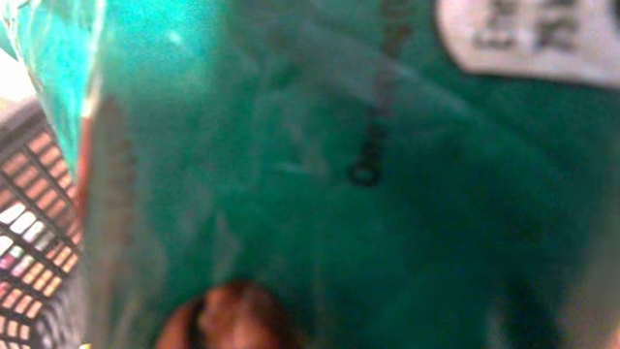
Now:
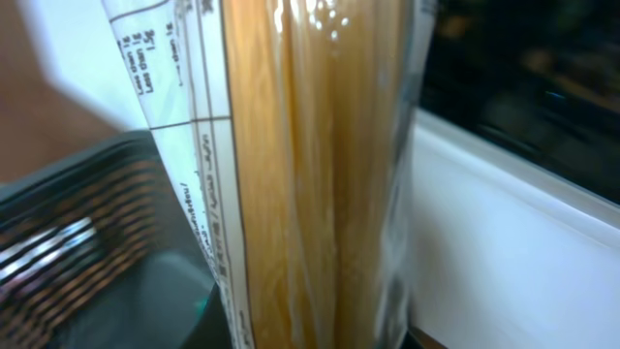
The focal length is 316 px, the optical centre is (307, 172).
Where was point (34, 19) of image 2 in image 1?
out of view
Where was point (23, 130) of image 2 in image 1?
out of view
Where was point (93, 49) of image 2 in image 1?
out of view
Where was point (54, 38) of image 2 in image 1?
out of view
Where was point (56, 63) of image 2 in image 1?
out of view
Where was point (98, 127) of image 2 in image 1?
out of view
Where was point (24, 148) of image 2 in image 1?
out of view
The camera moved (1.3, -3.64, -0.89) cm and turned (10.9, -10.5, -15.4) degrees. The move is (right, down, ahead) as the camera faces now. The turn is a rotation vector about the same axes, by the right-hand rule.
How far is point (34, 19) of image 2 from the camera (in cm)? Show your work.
Match in image 1: out of view, so can't triangulate
Depth ≈ 76.8 cm
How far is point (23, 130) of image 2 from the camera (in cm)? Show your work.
Match in image 1: out of view, so can't triangulate
Depth ≈ 74.5 cm
